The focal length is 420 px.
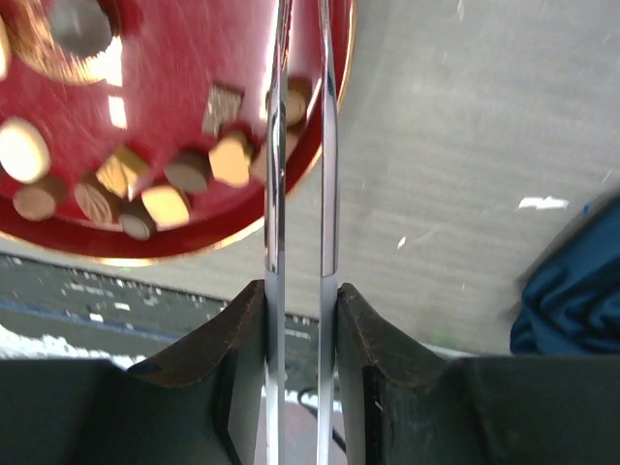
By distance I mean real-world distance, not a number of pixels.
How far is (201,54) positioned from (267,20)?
4.0cm

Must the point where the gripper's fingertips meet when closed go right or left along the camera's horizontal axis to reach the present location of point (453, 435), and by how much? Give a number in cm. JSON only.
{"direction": "right", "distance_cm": 1.6}

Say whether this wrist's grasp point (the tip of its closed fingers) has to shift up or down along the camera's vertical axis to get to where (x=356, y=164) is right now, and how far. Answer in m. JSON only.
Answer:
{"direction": "up", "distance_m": 0.061}

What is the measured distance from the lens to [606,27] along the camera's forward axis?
7.80 inches

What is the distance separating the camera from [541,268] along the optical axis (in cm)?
28.9

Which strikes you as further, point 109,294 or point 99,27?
point 109,294

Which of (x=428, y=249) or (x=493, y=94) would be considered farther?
(x=428, y=249)

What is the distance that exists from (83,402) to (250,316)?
73 mm

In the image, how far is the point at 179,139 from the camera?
9.77 inches

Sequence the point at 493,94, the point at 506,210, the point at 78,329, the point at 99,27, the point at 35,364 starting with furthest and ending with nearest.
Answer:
the point at 78,329
the point at 506,210
the point at 493,94
the point at 99,27
the point at 35,364

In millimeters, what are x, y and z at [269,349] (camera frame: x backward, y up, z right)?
(-123, -35, -12)

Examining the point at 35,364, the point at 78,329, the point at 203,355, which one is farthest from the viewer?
the point at 78,329

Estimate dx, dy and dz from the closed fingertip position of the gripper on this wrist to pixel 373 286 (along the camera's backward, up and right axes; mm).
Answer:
(-169, -21, 52)

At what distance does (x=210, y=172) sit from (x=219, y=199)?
0.03 m

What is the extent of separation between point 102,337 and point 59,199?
0.16 metres

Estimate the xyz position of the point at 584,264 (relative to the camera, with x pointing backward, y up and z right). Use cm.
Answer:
(-26.5, -2.1, 17.5)

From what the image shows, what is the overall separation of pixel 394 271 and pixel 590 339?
0.446ft

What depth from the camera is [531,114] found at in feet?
0.74

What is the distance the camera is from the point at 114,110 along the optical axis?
0.24 m

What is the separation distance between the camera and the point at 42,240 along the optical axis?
0.28 m

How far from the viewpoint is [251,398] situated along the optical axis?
95 millimetres

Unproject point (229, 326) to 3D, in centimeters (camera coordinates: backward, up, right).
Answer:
(-9.7, -2.2, -1.9)

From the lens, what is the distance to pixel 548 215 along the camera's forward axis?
10.49 inches

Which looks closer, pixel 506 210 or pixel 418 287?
pixel 506 210

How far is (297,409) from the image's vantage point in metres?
0.43

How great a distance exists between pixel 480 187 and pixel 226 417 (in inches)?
9.14

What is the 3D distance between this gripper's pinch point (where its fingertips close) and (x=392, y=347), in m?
0.07
